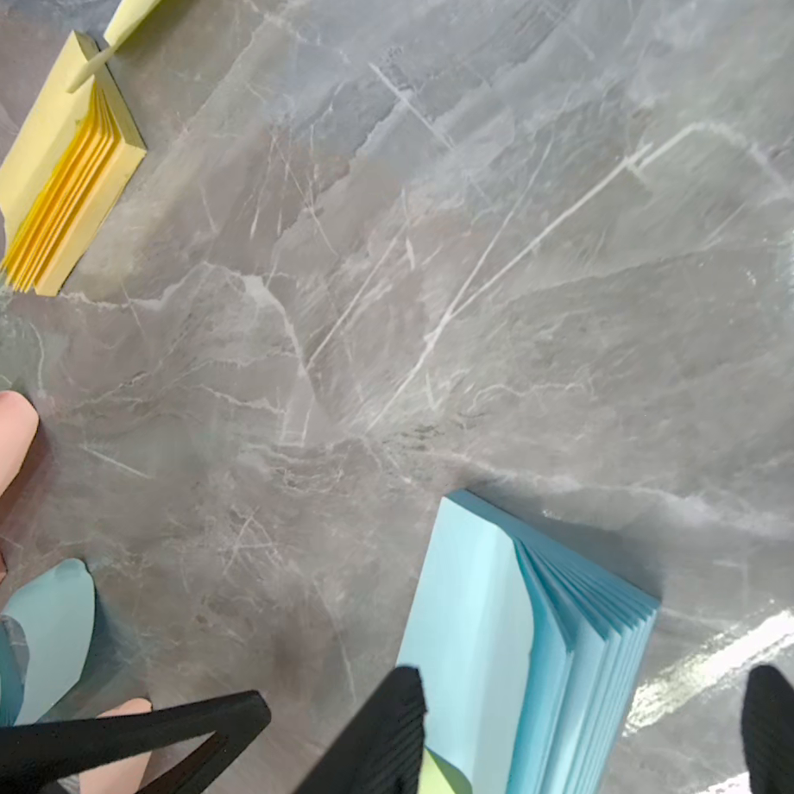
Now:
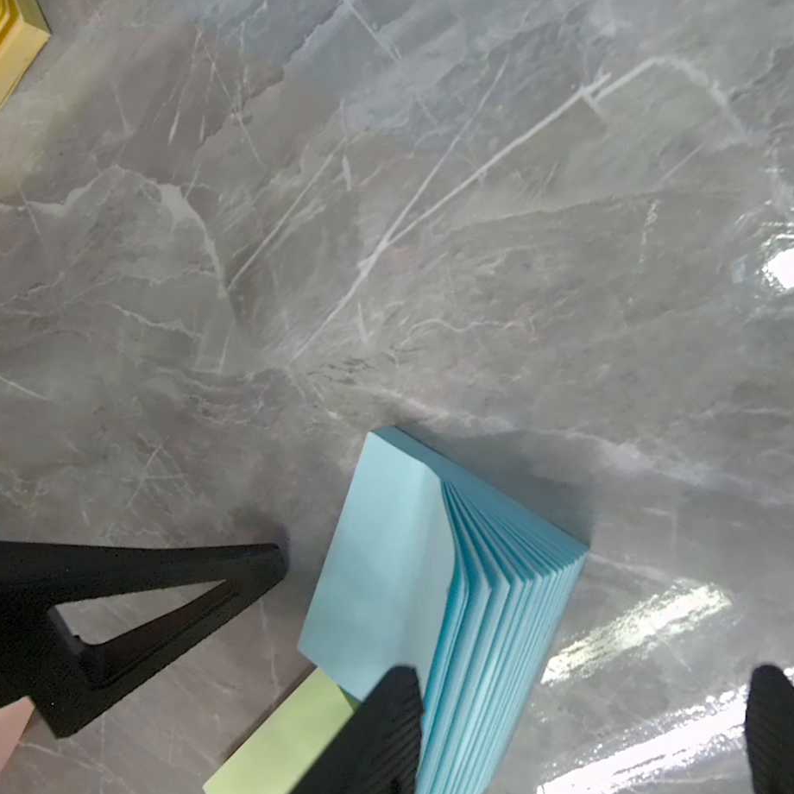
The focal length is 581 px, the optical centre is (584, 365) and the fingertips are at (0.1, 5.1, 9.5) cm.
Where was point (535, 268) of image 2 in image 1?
[591, 331]
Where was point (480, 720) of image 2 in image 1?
[564, 780]
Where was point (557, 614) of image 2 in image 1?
[633, 671]
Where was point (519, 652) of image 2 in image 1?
[600, 710]
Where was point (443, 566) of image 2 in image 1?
[520, 625]
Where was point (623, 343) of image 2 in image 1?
[681, 397]
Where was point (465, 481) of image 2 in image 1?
[536, 540]
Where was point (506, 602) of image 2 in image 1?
[583, 660]
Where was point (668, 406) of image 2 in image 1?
[730, 457]
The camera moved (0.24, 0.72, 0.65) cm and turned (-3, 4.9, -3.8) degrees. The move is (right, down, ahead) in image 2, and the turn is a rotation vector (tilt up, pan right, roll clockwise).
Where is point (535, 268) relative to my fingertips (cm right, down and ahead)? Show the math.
In image 1: (591, 331)
Lens distortion: small, but non-square pixels can throw off triangulation
Depth by eye ≈ 17.6 cm
Right of the camera ≈ -1.5 cm
Down from the camera ≈ -2.7 cm
From the fingertips = (right, down, depth) - fingertips = (-1.5, -2.7, 17.6) - (0.1, 5.1, 9.5) = (-1.6, -7.8, 8.1) cm
Between the fingers? no
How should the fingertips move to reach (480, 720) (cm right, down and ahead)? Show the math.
In image 1: (564, 780)
Lens distortion: small, but non-square pixels can throw off triangulation
Depth by eye ≈ 15.7 cm
Right of the camera ≈ -2.8 cm
Down from the camera ≈ 8.9 cm
From the fingertips = (right, down, depth) - fingertips = (-2.8, 8.9, 15.7) - (0.1, 5.1, 9.5) = (-2.9, 3.8, 6.2) cm
Between the fingers? no
